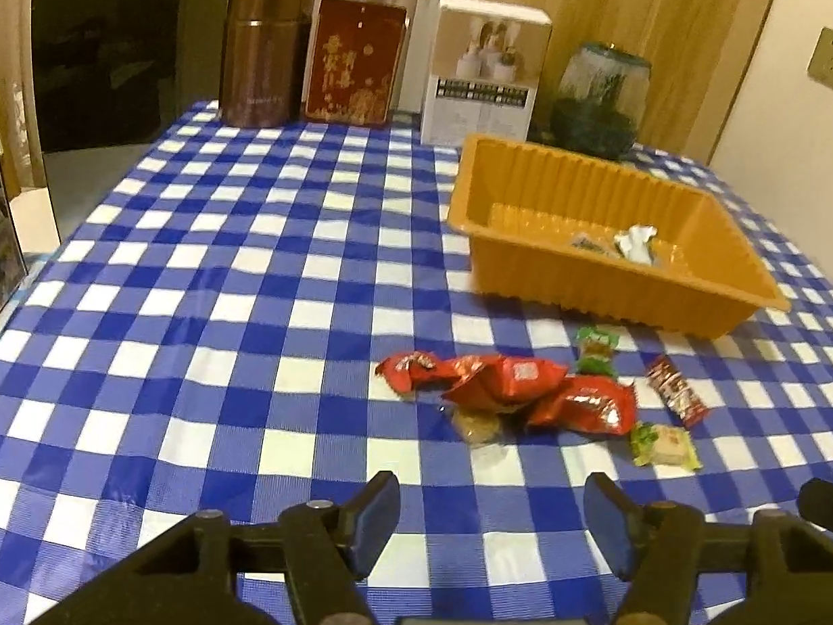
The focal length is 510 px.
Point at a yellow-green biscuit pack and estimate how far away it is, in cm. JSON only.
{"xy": [667, 446], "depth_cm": 28.4}
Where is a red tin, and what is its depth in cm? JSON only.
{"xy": [355, 70], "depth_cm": 52.3}
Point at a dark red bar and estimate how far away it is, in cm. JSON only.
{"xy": [677, 391], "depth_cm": 32.2}
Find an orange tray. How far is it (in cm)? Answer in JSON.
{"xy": [710, 310], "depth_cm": 36.4}
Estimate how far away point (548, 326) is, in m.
0.361
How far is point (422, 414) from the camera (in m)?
0.277
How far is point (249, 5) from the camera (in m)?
0.421
